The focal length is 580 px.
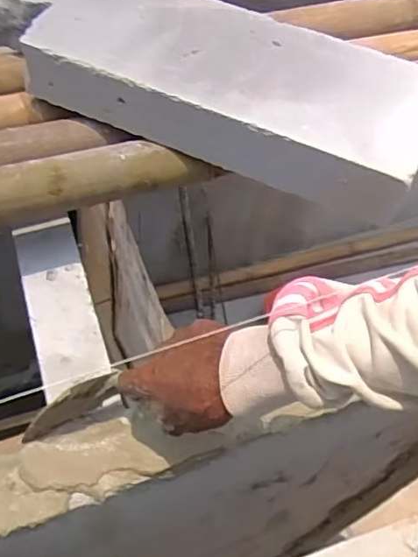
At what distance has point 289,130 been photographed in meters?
0.59

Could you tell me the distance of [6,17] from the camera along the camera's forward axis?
2.245 feet

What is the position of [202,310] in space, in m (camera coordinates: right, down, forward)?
(-0.028, 0.137, 2.539)

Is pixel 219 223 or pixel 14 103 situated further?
pixel 219 223

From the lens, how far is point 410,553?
1.478 feet

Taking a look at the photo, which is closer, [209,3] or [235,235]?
[209,3]

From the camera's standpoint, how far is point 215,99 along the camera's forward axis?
1.971ft

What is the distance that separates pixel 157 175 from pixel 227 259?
195.5 centimetres

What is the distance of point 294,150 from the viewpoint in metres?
0.59

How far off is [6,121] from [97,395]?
0.36m

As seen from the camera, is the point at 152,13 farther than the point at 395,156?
Yes

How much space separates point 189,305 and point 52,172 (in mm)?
1949

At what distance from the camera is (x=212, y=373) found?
0.45 meters

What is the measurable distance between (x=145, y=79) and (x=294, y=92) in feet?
0.53

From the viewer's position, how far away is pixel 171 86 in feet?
1.99

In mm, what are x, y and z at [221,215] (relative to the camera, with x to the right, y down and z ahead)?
(51, -271, 2479)

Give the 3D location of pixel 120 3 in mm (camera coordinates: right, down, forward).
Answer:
(-108, -336, 689)

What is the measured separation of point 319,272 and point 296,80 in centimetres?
227.2

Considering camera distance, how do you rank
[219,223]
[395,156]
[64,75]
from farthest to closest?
[219,223] > [64,75] > [395,156]

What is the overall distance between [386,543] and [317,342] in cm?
17.2

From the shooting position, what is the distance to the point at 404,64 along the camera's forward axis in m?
0.68

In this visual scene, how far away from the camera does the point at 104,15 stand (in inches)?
26.23

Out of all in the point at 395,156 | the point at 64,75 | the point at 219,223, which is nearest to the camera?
the point at 395,156
